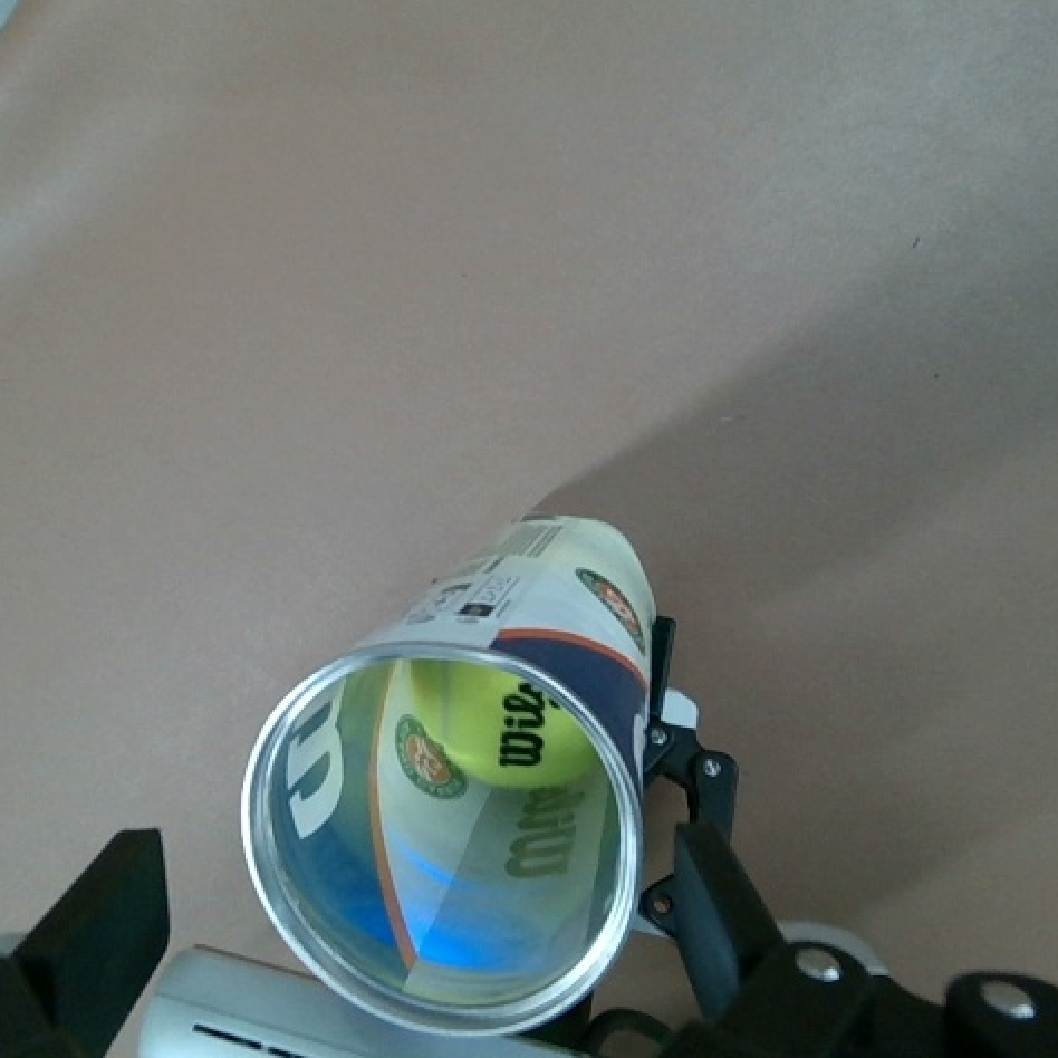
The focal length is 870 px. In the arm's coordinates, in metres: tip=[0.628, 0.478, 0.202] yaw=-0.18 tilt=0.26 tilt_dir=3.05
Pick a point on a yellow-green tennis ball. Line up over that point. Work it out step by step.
Yellow-green tennis ball: at (501, 728)
Where the gripper would land: (492, 729)
Gap right in the picture ≈ 0.002 m
Gap up in the picture ≈ 0.000 m
Picture right, in the arm's axes = (cos(yaw), sin(yaw)) = (cos(-0.18), sin(-0.18)) = (0.984, -0.179)
Picture up, in the arm's axes = (-sin(yaw), cos(yaw)) = (0.179, 0.984)
Move = gap right * picture right + gap up * picture up = 0.002 * (0.984, -0.179) + 0.000 * (0.179, 0.984) = (0.002, 0.000) m
Target = tip + move = (0.628, 0.478) + (0.002, 0.000) = (0.630, 0.478) m
Length of the move = sqrt(0.002^2 + 0.000^2) = 0.002 m
Lined up already (within 0.02 m)? 0.002 < 0.02, so yes
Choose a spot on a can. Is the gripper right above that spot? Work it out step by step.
Can: at (440, 802)
Where the gripper would land: (492, 729)
Gap right in the picture ≈ -0.010 m
Gap up in the picture ≈ -0.014 m
Picture right, in the arm's axes = (cos(yaw), sin(yaw)) = (cos(-0.18), sin(-0.18)) = (0.984, -0.179)
Picture up, in the arm's axes = (-sin(yaw), cos(yaw)) = (0.179, 0.984)
Move = gap right * picture right + gap up * picture up = -0.010 * (0.984, -0.179) + (-0.014) * (0.179, 0.984) = (-0.012, -0.012) m
Target = tip + move = (0.628, 0.478) + (-0.012, -0.012) = (0.616, 0.466) m
Length of the move = sqrt((-0.012)^2 + (-0.012)^2) = 0.017 m
Lined up (within 0.02 m)? 0.017 < 0.02, so yes
